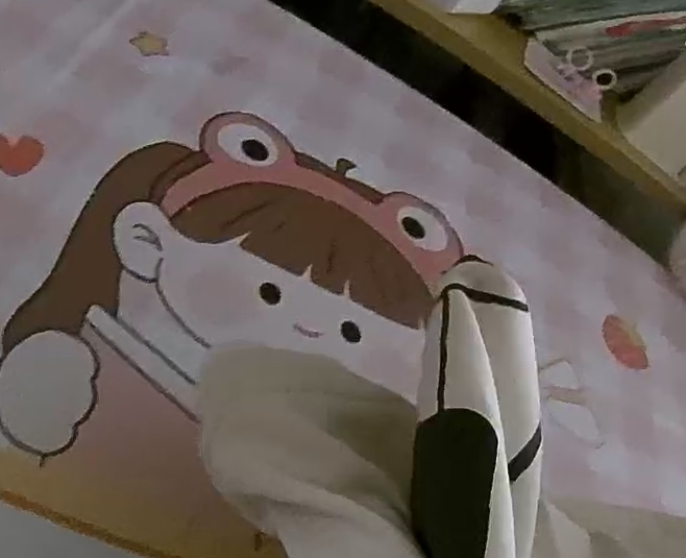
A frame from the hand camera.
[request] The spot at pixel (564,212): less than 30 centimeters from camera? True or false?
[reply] False
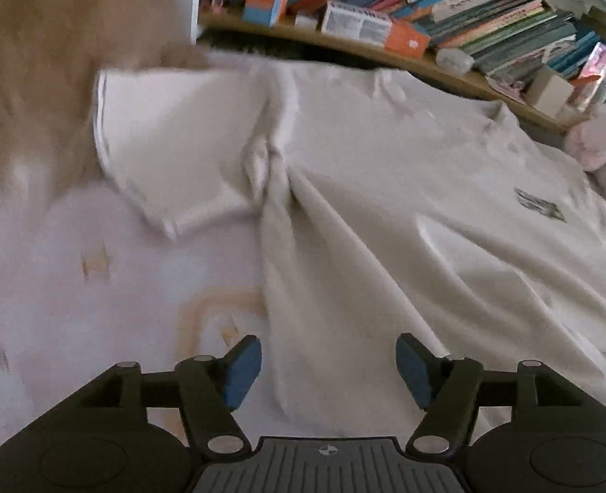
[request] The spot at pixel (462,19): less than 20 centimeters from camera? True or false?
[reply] False
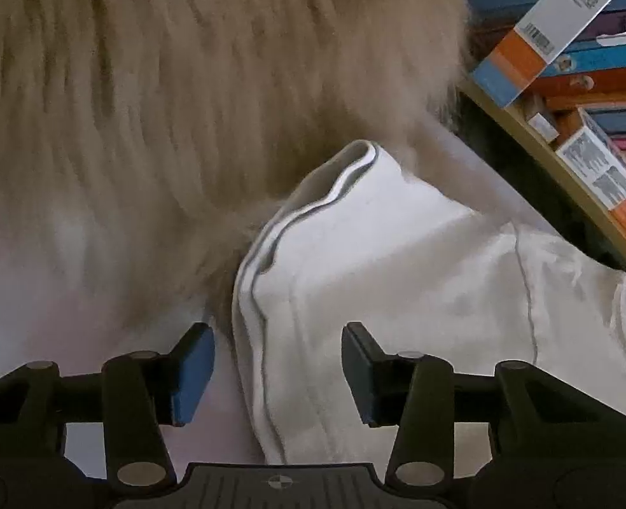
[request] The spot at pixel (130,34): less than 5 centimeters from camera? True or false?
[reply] False
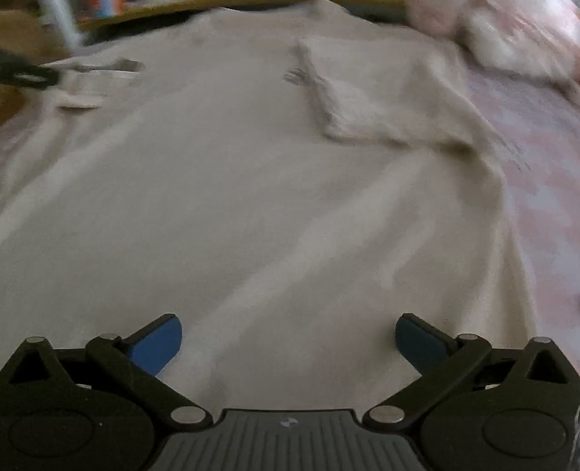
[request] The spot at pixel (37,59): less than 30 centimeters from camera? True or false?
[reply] False
